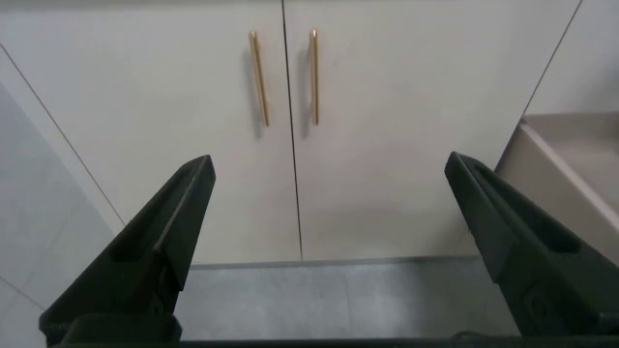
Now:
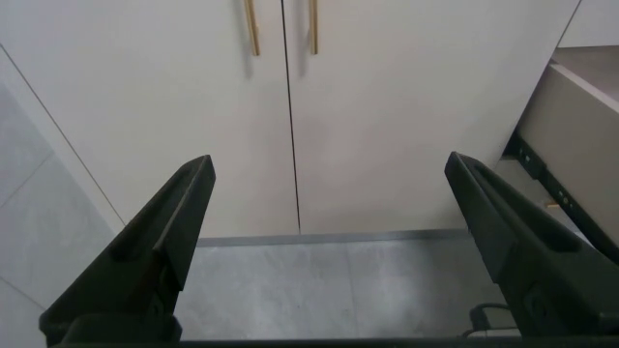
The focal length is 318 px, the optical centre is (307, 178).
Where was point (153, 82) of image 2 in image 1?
[175, 142]
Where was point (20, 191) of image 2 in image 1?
[60, 234]
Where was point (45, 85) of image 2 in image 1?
[83, 144]
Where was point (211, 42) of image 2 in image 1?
[227, 111]
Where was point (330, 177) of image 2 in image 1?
[329, 214]
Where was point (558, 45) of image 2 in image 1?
[527, 111]
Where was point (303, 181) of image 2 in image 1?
[305, 217]
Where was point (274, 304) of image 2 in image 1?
[278, 323]
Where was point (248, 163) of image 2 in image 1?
[256, 203]
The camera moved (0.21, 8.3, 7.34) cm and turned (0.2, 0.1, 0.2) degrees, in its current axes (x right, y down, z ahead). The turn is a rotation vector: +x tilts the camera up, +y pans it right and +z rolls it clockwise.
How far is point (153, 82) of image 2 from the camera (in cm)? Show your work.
In image 1: (175, 142)
Lens distortion: small
With the camera's turn undone = (175, 142) rotated by (-0.2, -0.1, -0.2) degrees = (174, 144)
Parallax in y = 144 - 82 = 62 px
Pixels from centre = 144 - 178 = -34 px
Depth = (focal length * move down - pixels from centre * move ahead) / parallax = (318 * 8.3 - (-34) * 7.34) / 62 = (2639.4 - (-249.56)) / 62 = 2888.96 / 62 = 46.6 cm
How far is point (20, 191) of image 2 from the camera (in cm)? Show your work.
In image 1: (60, 234)
Lens distortion: small
With the camera's turn undone = (60, 234) rotated by (-0.2, -0.1, -0.2) degrees = (59, 236)
Parallax in y = 236 - 191 = 45 px
Pixels from centre = 236 - 178 = 58 px
Depth = (focal length * move down - pixels from centre * move ahead) / parallax = (318 * 8.3 - 58 * 7.34) / 45 = (2639.4 - 425.72) / 45 = 2213.68 / 45 = 49.2 cm
